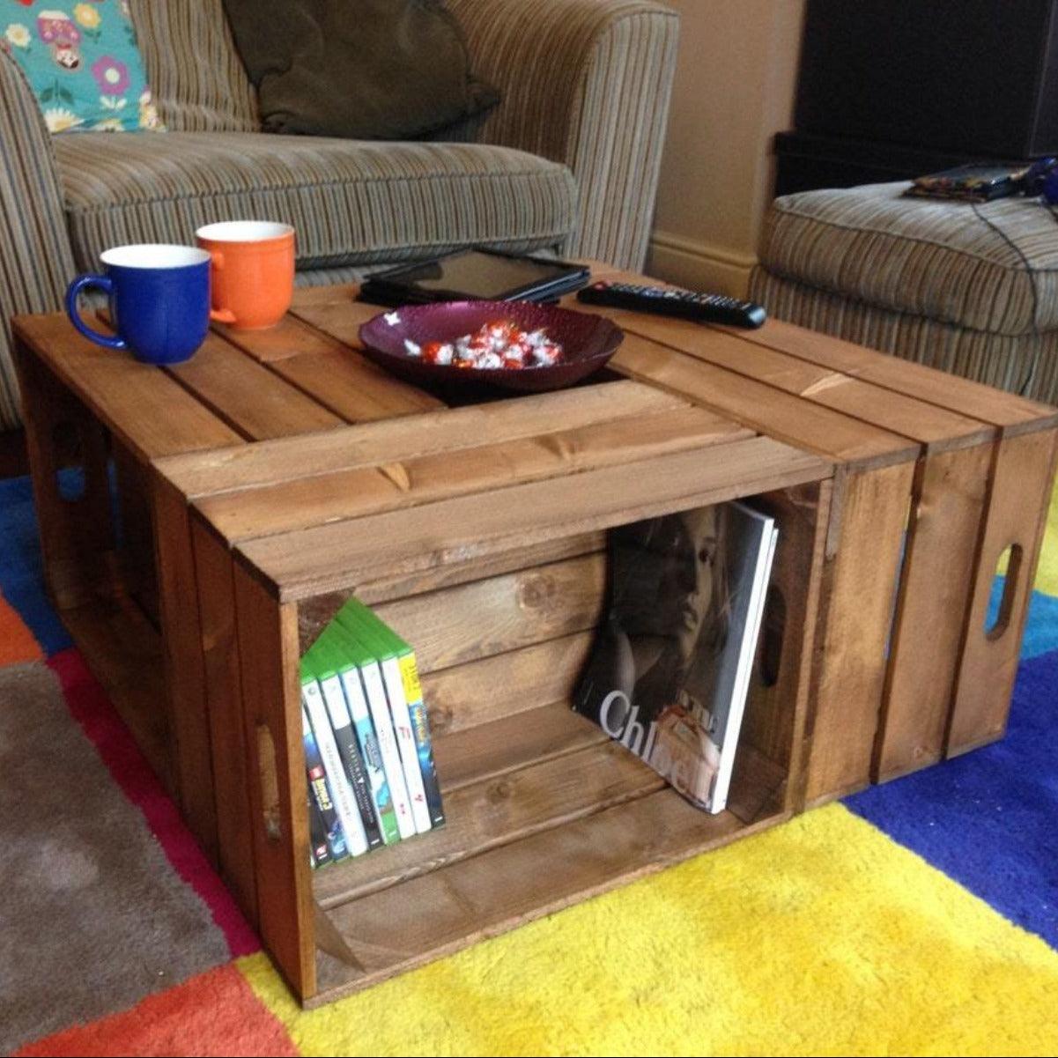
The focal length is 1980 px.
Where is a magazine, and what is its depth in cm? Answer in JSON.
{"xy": [682, 642], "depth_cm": 184.5}
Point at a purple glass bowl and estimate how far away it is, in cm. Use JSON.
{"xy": [468, 319], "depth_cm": 194.3}
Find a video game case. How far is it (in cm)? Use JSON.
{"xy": [395, 711], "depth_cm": 173.2}
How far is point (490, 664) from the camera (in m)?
1.931
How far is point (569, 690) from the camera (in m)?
1.992
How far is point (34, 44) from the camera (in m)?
2.823
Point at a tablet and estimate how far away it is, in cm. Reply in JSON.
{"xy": [474, 279], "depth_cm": 212.8}
